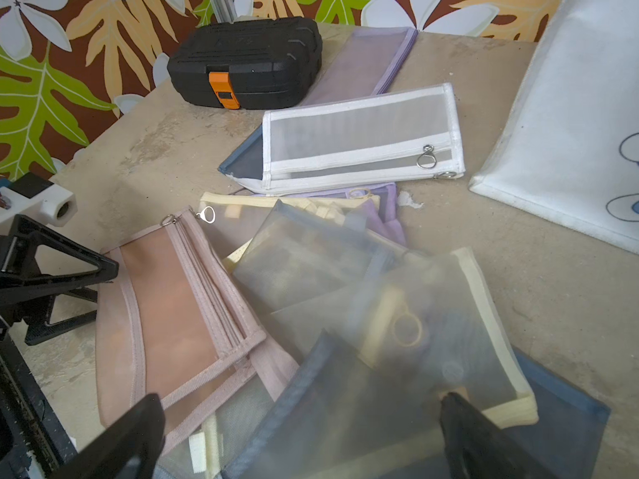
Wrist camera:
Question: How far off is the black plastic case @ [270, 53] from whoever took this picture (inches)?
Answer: Around 16in.

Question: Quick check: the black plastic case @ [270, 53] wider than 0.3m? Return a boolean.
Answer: False

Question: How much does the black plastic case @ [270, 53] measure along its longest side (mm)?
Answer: Around 249mm.

